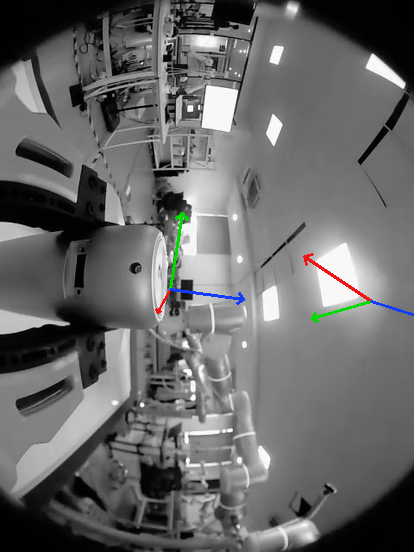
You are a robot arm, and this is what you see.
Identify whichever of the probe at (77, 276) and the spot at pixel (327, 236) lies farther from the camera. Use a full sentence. When the probe at (77, 276) and the spot at pixel (327, 236) are compared by camera distance, the farther is the spot at pixel (327, 236).
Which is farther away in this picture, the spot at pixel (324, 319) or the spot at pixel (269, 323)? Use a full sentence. Of the spot at pixel (324, 319) and the spot at pixel (269, 323), the one with the larger depth is the spot at pixel (269, 323).
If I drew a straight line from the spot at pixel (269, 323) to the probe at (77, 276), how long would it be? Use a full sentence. The distance from the spot at pixel (269, 323) to the probe at (77, 276) is 378 cm.
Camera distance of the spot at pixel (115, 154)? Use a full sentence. The distance between the lens and the spot at pixel (115, 154) is 181 cm.
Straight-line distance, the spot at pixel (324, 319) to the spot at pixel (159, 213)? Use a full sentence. The estimated distance from the spot at pixel (159, 213) to the spot at pixel (324, 319) is 495 cm.
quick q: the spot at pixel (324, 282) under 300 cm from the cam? Yes.
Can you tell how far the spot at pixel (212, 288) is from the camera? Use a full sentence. The spot at pixel (212, 288) lies at roughly 511 cm from the camera.
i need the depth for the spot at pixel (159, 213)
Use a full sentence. The distance between the lens and the spot at pixel (159, 213) is 512 cm.
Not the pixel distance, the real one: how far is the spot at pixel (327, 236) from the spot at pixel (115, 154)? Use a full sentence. The Euclidean distance from the spot at pixel (327, 236) to the spot at pixel (115, 154) measures 291 cm.
